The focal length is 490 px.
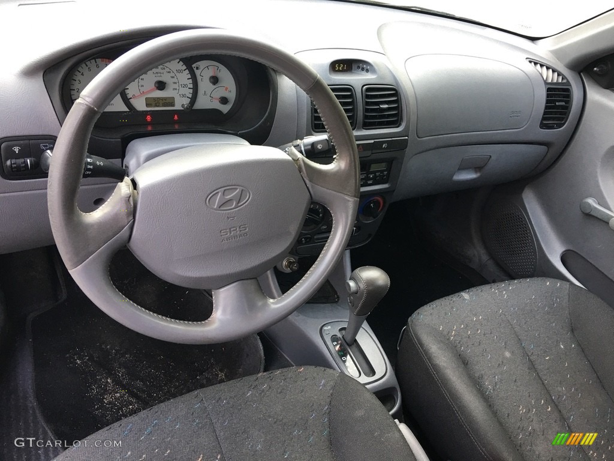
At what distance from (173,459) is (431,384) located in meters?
0.56

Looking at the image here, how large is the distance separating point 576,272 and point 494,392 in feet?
2.90

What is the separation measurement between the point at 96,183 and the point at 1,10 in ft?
1.29

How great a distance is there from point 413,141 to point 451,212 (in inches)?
32.6

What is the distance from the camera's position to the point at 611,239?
1.58 m

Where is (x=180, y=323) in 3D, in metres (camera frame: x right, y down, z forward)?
(-0.21, 0.15, 0.80)

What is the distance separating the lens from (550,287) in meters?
1.32

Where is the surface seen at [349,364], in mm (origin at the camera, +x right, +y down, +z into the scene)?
(115, 364, 1325)

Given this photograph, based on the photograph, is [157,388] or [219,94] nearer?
[219,94]

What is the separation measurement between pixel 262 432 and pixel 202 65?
759mm

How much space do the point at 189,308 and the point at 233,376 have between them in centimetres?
26

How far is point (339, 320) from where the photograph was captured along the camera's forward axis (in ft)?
4.68

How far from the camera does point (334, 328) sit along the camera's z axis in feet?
4.58

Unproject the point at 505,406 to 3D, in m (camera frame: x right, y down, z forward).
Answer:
(0.42, 0.37, 1.04)

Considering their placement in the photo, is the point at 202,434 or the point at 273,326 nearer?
the point at 202,434

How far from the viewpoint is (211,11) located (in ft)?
3.65

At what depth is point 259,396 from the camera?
3.20 ft

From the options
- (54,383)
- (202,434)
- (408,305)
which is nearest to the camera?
(202,434)

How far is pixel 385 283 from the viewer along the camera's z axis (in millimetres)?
1113

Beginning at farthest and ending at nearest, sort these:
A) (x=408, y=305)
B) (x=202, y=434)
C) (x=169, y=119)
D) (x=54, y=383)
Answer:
(x=408, y=305), (x=54, y=383), (x=169, y=119), (x=202, y=434)

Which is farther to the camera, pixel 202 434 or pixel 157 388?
pixel 157 388

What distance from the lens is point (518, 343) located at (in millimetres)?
1172

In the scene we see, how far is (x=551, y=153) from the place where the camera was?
1.72 meters
